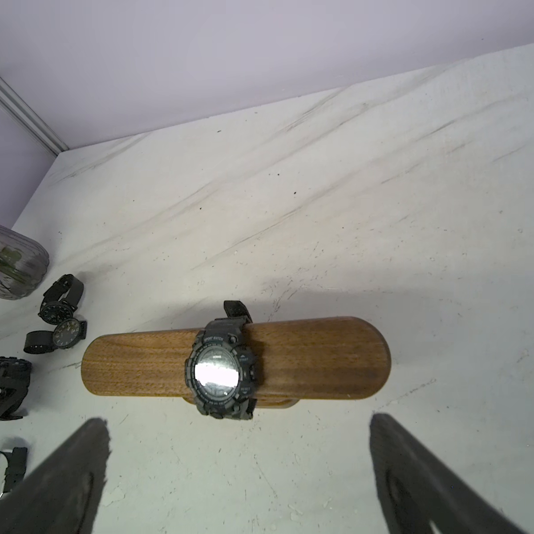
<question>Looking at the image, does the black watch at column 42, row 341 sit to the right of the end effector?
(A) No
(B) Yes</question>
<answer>A</answer>
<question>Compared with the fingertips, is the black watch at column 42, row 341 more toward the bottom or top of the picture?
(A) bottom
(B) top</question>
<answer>B</answer>
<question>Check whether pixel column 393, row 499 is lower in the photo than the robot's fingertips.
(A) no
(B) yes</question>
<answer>B</answer>
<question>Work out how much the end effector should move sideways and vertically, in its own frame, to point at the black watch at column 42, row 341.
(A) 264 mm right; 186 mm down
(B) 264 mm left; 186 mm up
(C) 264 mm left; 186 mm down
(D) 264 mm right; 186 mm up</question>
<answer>C</answer>
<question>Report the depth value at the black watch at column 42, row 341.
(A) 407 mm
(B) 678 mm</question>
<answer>A</answer>
